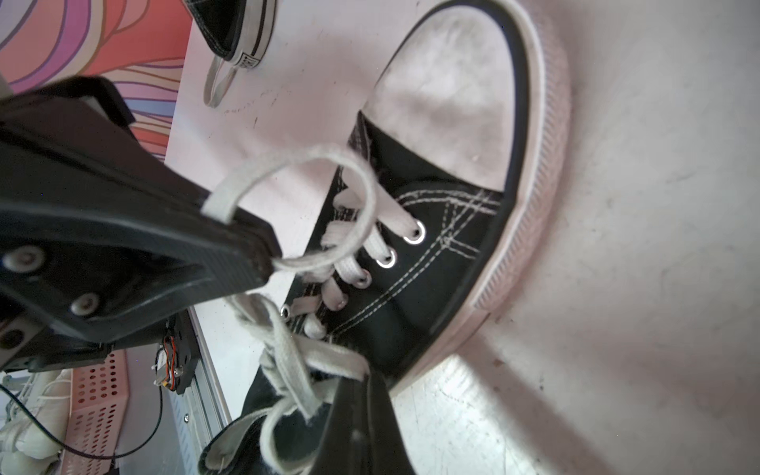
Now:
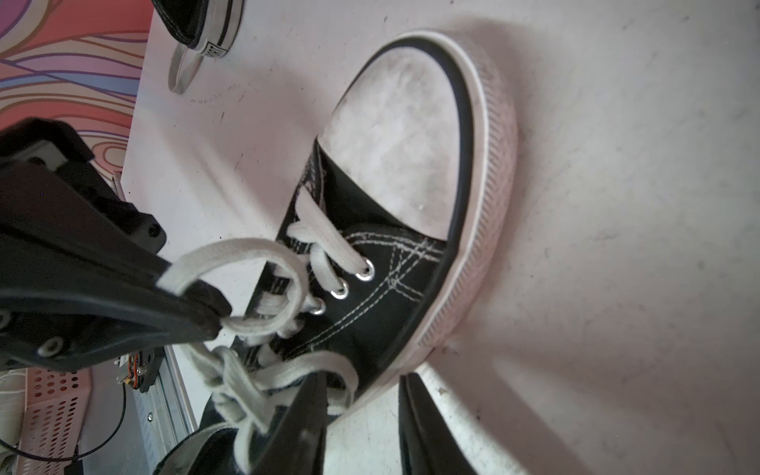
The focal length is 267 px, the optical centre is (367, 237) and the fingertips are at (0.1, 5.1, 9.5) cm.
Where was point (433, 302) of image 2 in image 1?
[490, 258]
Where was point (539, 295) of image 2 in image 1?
[604, 249]
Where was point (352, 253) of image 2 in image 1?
[403, 213]
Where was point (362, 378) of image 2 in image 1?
[414, 347]
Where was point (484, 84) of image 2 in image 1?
[538, 28]
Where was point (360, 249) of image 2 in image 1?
[410, 210]
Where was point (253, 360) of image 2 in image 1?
[300, 329]
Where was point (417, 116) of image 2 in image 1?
[468, 68]
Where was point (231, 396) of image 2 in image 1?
[281, 361]
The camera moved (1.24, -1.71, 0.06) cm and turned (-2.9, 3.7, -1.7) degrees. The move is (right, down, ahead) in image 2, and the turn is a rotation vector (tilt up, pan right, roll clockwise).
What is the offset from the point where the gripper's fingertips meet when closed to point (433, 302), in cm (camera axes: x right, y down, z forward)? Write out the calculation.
Match in image 1: (490, 258)
Lens distortion: small
With the camera's turn undone = (490, 258) rotated by (2.9, -3.7, 1.7) degrees = (469, 247)
Disparity in y = 247 − 302 = -55 px
Pixels from centre = 247 − 237 = 10 px
Depth = (focal length × move down − pixels from centre × move ahead) ÷ disparity = (267 × (-1.71) − 10 × 0.06) ÷ (-55) = (-456.57 − 0.6) ÷ (-55) = -457.17 ÷ (-55) = 8.3 cm
Right of the camera = (x − centre x) × depth ÷ focal length = (433 − 367) × 8.3 ÷ 267 = 2.1 cm
Down from the camera = (y − centre y) × depth ÷ focal length = (302 − 237) × 8.3 ÷ 267 = 2.0 cm
From the fingertips = (right, down, depth) − fingertips = (2.1, 2.0, 8.3) − (0.1, 5.1, 9.5) = (2.0, -3.1, -1.2) cm
Between the fingers? no
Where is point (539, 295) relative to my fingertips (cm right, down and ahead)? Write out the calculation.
Match in image 1: (604, 249)
Lens distortion: small
With the camera's turn undone = (604, 249) rotated by (2.9, -3.7, 1.7) degrees = (574, 242)
Disparity in y = 242 − 295 = -53 px
Pixels from centre = 242 − 237 = 5 px
Depth = (focal length × move down − pixels from centre × move ahead) ÷ disparity = (267 × (-1.71) − 5 × 0.06) ÷ (-53) = (-456.57 − 0.3) ÷ (-53) = -456.87 ÷ (-53) = 8.6 cm
Right of the camera = (x − centre x) × depth ÷ focal length = (539 − 367) × 8.6 ÷ 267 = 5.5 cm
Down from the camera = (y − centre y) × depth ÷ focal length = (295 − 237) × 8.6 ÷ 267 = 1.9 cm
From the fingertips = (right, down, depth) − fingertips = (5.5, 1.9, 8.6) − (0.1, 5.1, 9.5) = (5.4, -3.2, -0.9) cm
Between the fingers? no
